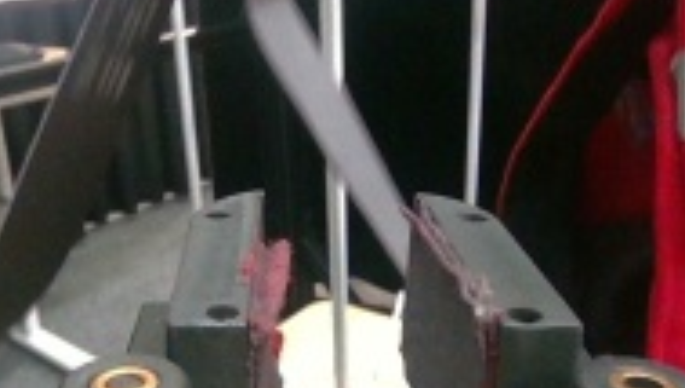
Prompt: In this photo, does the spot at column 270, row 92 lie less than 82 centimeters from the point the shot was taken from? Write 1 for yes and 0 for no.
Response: 0

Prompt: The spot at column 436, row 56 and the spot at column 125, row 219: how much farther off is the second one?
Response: 108 centimeters

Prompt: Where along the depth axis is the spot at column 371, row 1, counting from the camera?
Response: 172 centimeters

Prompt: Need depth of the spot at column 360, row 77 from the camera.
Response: 179 centimeters

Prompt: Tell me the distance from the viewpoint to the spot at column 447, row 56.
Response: 165 centimeters

